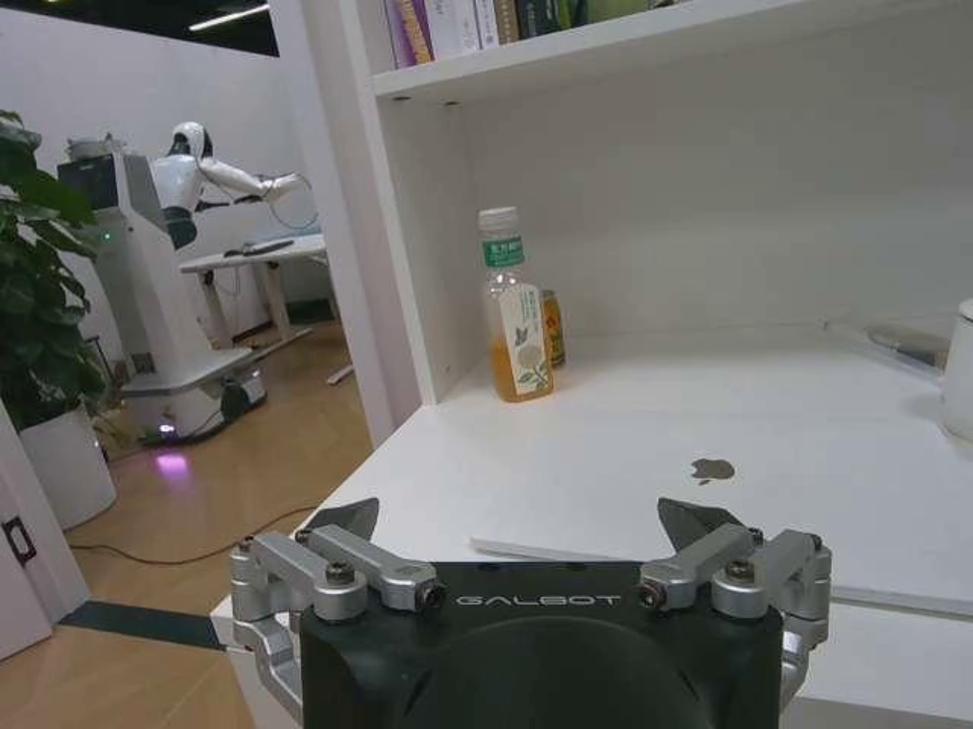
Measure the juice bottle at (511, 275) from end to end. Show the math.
Actual span ≈ 20.0 cm
Edge pixels: (504, 209), (525, 399)
Span in the image = √((525 - 504)² + (399 - 209)²) = 191 px
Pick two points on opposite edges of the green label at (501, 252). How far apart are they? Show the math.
Actual span ≈ 3.9 cm
Edge pixels: (483, 255), (521, 250)
Span in the image = √((521 - 483)² + (255 - 250)²) = 38 px
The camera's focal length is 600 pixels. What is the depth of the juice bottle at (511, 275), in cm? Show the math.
Distance = focal length × actual span / span in the image = 600 × 20.0 / 191 = 62.8 cm
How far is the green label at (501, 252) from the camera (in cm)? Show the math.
Distance = focal length × actual span / span in the image = 600 × 3.9 / 38 = 61.6 cm
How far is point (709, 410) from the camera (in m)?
0.56
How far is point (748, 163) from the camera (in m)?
0.71
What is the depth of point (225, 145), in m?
4.39
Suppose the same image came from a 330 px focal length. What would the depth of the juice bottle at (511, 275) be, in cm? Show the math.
Distance = focal length × actual span / span in the image = 330 × 20.0 / 191 = 34.6 cm
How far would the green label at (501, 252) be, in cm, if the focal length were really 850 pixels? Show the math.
Distance = focal length × actual span / span in the image = 850 × 3.9 / 38 = 87.2 cm
